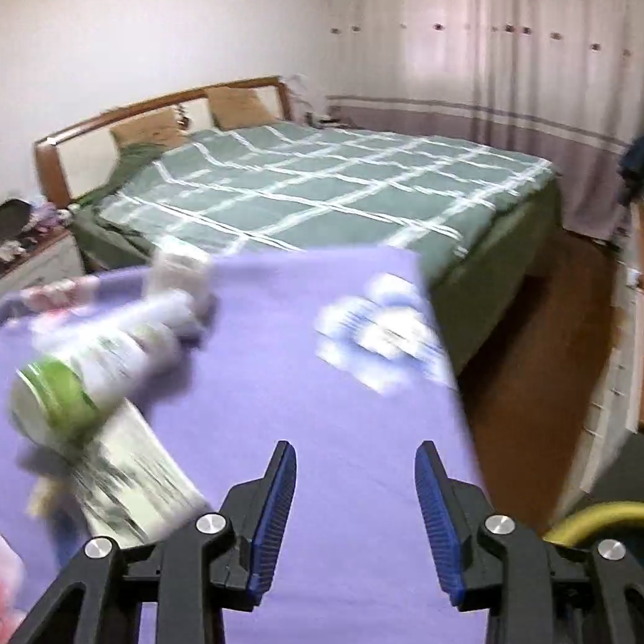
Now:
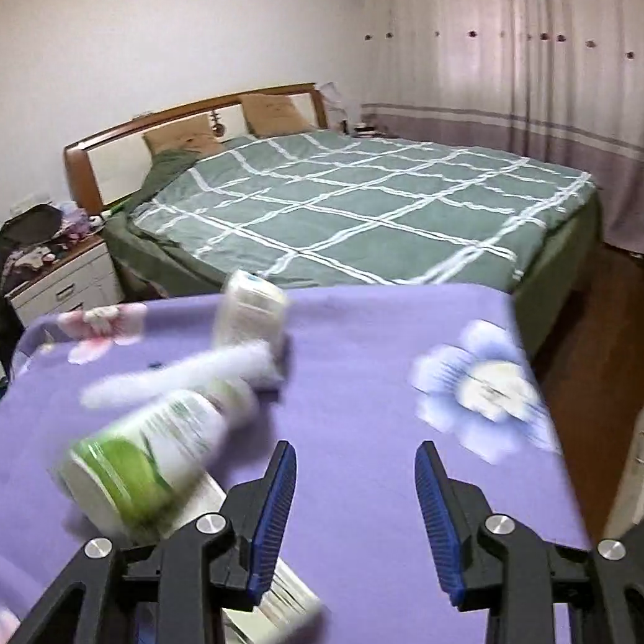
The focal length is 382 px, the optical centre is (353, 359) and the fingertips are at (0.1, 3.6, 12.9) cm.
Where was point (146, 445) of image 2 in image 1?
[76, 367]
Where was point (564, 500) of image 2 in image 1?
[454, 431]
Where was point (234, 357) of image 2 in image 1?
[160, 305]
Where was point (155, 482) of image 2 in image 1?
[81, 398]
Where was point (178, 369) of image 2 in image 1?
[112, 315]
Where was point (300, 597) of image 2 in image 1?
[185, 491]
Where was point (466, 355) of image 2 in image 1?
[369, 304]
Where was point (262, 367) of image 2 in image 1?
[184, 315]
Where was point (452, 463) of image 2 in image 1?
[345, 395]
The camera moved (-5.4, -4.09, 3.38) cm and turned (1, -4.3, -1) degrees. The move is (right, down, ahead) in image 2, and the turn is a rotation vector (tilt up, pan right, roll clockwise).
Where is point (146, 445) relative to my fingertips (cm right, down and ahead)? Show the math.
Same point in image 1: (76, 367)
Lens distortion: too large to triangulate
Depth: about 18.3 cm
Right of the camera: about -11.3 cm
Down from the camera: about 4.7 cm
Offset = (right, down, depth) - fingertips = (-11.3, 4.7, 18.3) - (0.1, 3.6, 12.9) = (-11.4, 1.1, 5.4) cm
If I closed now, would that point be between the fingertips? no
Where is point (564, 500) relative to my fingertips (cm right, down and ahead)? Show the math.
Same point in image 1: (454, 431)
Lens distortion: too large to triangulate
Depth: about 21.4 cm
Right of the camera: about 14.1 cm
Down from the camera: about 9.5 cm
Offset = (right, down, depth) - fingertips = (14.1, 9.5, 21.4) - (0.1, 3.6, 12.9) = (14.0, 5.9, 8.5) cm
If I closed now, would that point be between the fingertips? no
